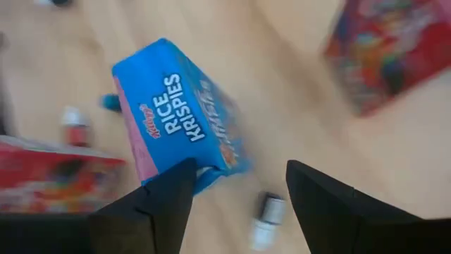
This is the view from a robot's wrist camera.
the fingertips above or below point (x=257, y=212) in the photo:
above
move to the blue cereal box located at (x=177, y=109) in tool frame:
3 centimetres left, 3 centimetres up, 1 centimetre forward
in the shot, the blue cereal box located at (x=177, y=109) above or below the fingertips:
above
